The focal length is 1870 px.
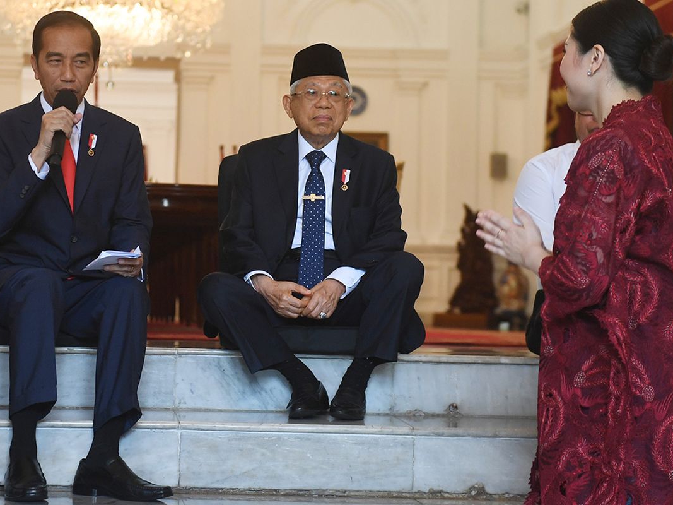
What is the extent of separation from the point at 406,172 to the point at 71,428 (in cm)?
1271

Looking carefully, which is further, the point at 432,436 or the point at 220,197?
the point at 220,197

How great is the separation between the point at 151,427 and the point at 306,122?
1.57 meters

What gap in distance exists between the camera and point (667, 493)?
11.1 ft

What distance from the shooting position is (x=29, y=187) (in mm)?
5436

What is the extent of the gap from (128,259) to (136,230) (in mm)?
502

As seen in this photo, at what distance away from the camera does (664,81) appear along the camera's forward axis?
145 inches

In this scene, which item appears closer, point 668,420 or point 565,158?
point 668,420

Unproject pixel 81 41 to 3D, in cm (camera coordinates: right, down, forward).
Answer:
(-81, -67, 592)

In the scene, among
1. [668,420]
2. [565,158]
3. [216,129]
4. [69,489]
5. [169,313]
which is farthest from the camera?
[216,129]

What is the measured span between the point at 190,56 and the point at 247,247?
11285 mm

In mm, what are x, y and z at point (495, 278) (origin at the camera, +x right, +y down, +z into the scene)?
(1496, 240, 17596)

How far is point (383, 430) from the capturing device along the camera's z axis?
5586 mm

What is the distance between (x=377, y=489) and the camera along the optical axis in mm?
5571

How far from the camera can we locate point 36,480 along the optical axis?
497 cm

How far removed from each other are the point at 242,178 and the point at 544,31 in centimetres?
1107

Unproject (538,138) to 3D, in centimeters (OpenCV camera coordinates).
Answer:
(188, -106, 1744)

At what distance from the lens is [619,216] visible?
133 inches

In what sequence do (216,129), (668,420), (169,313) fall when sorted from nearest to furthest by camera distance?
(668,420) < (169,313) < (216,129)

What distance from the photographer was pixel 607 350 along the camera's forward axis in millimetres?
3509

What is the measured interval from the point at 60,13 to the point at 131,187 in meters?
0.62

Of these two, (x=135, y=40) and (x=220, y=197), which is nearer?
(x=220, y=197)

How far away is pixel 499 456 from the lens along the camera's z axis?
568 cm
